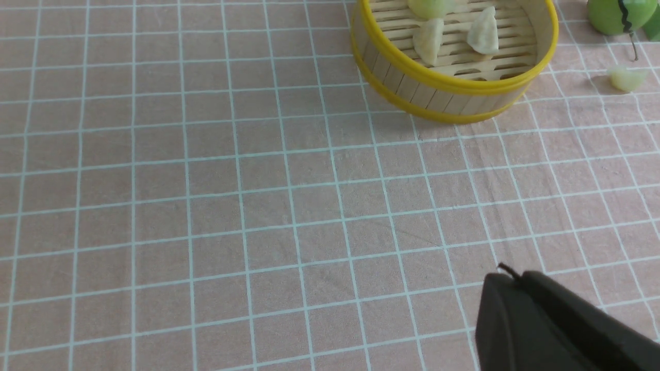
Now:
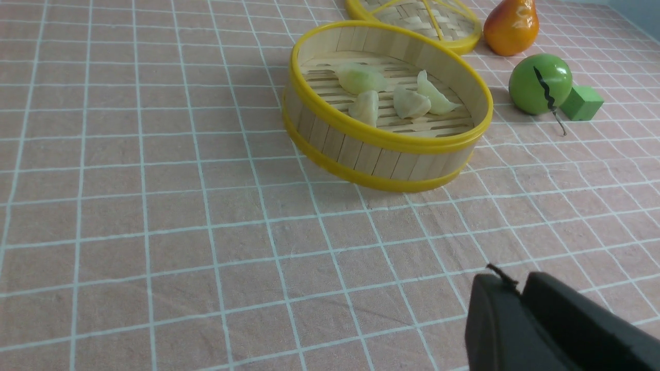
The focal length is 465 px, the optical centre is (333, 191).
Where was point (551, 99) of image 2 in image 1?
[628, 23]
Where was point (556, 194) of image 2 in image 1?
[604, 129]
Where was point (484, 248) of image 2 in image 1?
[519, 182]
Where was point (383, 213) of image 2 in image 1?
[432, 145]
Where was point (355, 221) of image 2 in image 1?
[406, 152]
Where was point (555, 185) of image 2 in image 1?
[606, 119]
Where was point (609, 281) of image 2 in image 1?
[630, 219]
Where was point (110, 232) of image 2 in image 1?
[209, 154]
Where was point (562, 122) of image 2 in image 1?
[637, 44]
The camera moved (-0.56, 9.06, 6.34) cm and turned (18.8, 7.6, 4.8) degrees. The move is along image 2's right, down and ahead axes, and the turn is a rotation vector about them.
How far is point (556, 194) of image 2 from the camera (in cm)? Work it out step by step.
Same point in image 1: (604, 129)
Lens distortion: small
Without the rotation = (604, 129) rotated by (-18.8, -7.6, -4.8) degrees = (528, 263)
Parallax in y = 263 - 194 = 69 px
Pixels from centre = 263 - 191 = 72 px
Depth = (focal length · move down - pixels from centre · move ahead) / parallax = (465 · 9.06 - 72 · 6.34) / 69 = (4212.9 - 456.48) / 69 = 3756.42 / 69 = 54.4 cm
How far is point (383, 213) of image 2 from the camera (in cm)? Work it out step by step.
Same point in image 1: (432, 145)
Lens distortion: small
Without the rotation = (432, 145) rotated by (-18.8, -7.6, -4.8) degrees = (372, 293)
Parallax in y = 293 - 213 = 80 px
Pixels from centre = 293 - 191 = 102 px
Depth = (focal length · move down - pixels from centre · move ahead) / parallax = (465 · 9.06 - 102 · 6.34) / 80 = (4212.9 - 646.68) / 80 = 3566.22 / 80 = 44.6 cm
